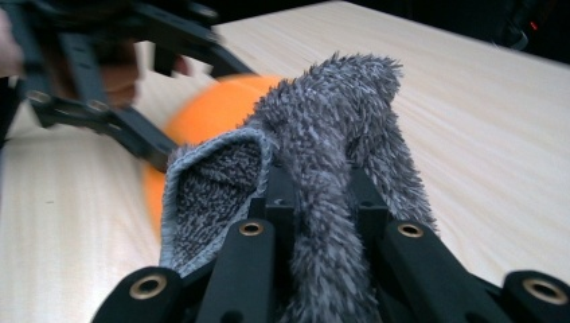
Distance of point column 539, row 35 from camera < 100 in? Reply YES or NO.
YES

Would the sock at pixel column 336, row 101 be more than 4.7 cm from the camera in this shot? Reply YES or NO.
YES

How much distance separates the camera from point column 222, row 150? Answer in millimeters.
Approximately 101 mm

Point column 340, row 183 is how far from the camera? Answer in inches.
Approximately 3.2 in

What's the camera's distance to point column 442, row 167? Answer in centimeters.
Approximately 23.9 cm

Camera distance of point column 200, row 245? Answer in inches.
Approximately 4.0 in

